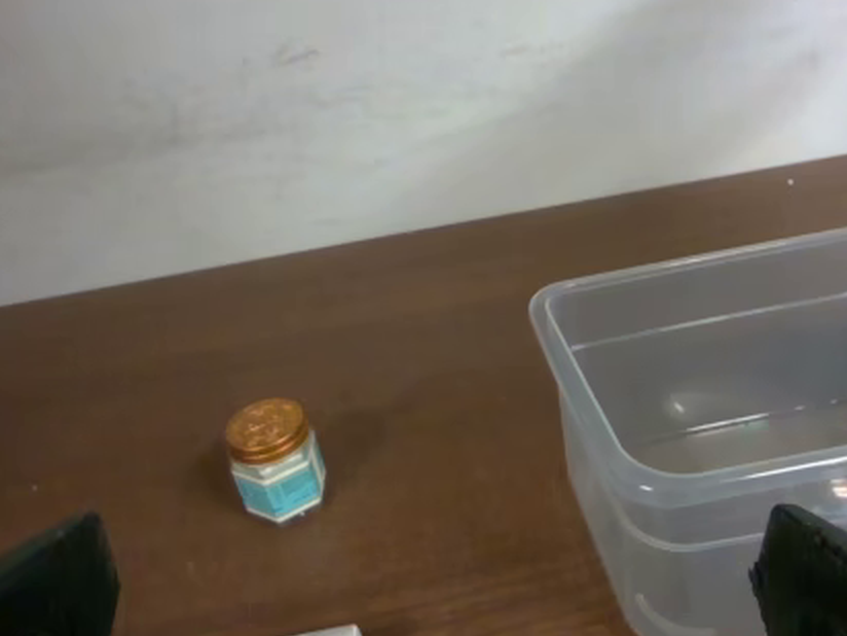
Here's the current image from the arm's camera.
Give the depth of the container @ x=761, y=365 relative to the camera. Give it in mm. 333 millimetres.
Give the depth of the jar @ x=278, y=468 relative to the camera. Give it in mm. 315 millimetres.
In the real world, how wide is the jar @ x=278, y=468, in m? 0.042 metres.
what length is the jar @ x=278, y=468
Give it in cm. 6.0 centimetres.
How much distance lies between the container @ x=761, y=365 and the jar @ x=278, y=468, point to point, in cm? 24.3 centimetres.
